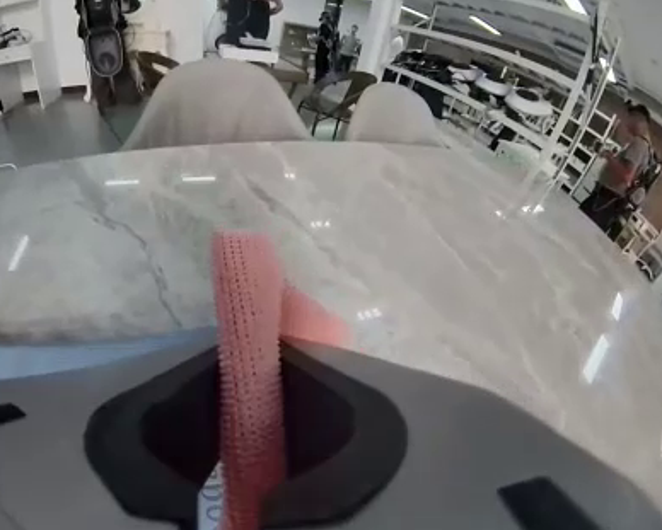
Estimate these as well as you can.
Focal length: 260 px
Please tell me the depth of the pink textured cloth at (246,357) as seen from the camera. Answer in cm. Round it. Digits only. 8
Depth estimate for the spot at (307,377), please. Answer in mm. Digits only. 85
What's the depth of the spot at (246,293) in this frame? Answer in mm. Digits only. 88
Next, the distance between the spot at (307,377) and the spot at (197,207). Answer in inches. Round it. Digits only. 7
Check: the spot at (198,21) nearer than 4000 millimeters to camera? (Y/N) Y
